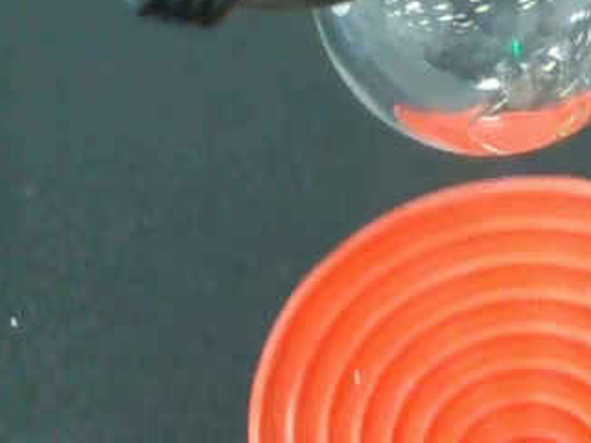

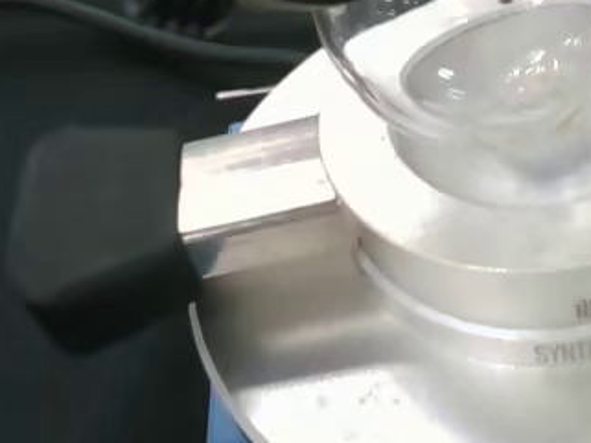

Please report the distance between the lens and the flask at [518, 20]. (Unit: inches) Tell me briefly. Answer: Roughly 6.0 in.
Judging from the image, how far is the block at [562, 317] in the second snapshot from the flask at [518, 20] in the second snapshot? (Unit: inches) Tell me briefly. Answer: Looks like 2.0 in.
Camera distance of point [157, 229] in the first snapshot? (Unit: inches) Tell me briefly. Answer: 12.1 in or so.
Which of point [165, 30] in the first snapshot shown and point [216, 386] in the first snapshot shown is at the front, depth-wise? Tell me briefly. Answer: Point [216, 386] in the first snapshot shown is closest.
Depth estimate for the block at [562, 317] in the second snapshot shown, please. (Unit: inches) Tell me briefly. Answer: Its depth is about 7.0 in.
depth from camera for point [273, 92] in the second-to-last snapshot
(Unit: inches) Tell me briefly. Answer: Its depth is about 13.1 in.
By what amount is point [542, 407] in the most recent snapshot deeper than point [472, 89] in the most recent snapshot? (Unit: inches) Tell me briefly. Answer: Something like 1.0 in.
